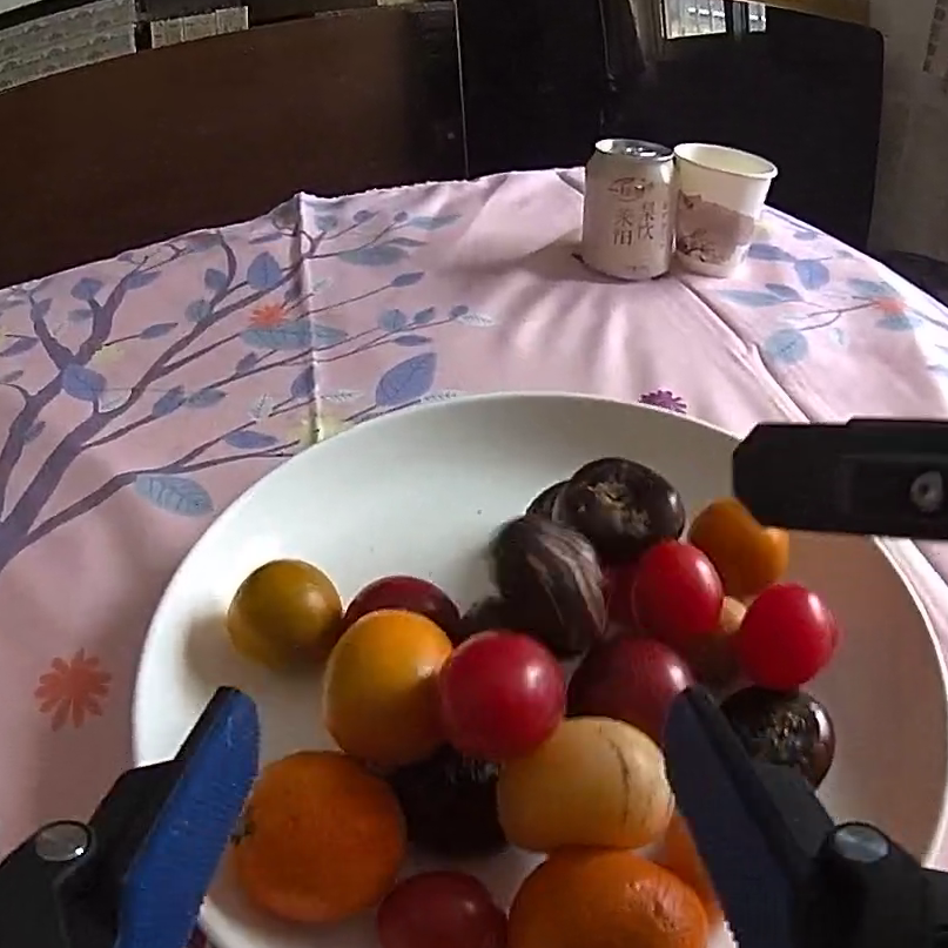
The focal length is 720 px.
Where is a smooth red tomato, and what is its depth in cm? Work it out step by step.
Location: (499, 686)
Edges: (492, 631), (512, 756)
Size in pixels = √((512 − 492)² + (756 − 631)²) = 127 px
True size ≈ 2.9 cm
Distance = focal length × true size / size in pixels = 720 × 2.9 / 127 = 16.4 cm
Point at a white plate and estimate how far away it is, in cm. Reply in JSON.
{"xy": [414, 490], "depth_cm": 28.8}
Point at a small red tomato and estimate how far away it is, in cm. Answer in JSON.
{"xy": [441, 925], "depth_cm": 15.0}
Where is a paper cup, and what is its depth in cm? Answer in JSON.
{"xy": [720, 187], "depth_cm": 42.8}
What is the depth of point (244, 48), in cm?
90.8
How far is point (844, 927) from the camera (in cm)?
6.3
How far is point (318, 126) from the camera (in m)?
1.02
